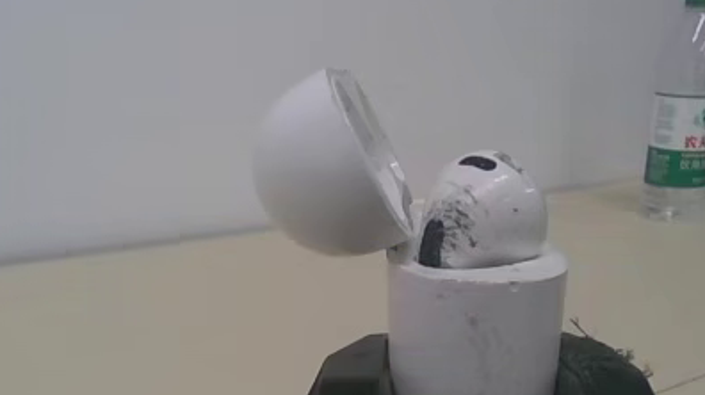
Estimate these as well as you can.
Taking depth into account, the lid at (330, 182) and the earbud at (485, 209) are 1.7 centimeters apart.
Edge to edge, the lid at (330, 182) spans 1.6 centimeters.
